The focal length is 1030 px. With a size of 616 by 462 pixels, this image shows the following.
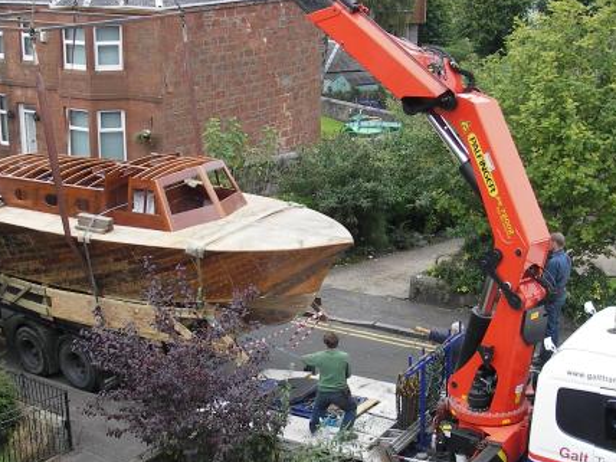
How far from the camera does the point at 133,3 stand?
25.4 metres

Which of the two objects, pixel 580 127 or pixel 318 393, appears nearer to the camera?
pixel 318 393

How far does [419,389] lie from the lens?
12314mm

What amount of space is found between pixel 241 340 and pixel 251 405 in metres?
2.11

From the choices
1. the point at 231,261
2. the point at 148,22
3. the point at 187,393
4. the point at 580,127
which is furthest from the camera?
the point at 148,22

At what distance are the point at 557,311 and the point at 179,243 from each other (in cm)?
536

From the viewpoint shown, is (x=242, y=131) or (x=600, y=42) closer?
(x=600, y=42)

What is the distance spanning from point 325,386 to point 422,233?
14.3 m

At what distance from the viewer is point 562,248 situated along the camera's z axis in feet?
43.2

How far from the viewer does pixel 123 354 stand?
11.9 metres

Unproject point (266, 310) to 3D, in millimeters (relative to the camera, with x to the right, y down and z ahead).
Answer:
(-613, 1182, 15360)

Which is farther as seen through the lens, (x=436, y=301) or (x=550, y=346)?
(x=436, y=301)

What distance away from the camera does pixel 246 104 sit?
93.5ft

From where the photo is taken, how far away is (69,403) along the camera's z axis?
15619 millimetres

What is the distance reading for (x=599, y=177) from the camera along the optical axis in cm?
1884

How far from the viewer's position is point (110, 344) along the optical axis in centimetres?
1199

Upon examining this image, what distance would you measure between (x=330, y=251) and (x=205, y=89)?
1295cm

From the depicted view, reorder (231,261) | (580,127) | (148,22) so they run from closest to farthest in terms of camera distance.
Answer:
(231,261) < (580,127) < (148,22)

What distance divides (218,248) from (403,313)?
6.83m

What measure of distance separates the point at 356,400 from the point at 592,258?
27.9ft

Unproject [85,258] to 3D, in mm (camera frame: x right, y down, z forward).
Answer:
(-3389, 416, 15589)

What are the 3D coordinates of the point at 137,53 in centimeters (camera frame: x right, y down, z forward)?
(-426, -442, 2574)

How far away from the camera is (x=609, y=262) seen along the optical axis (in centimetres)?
2459
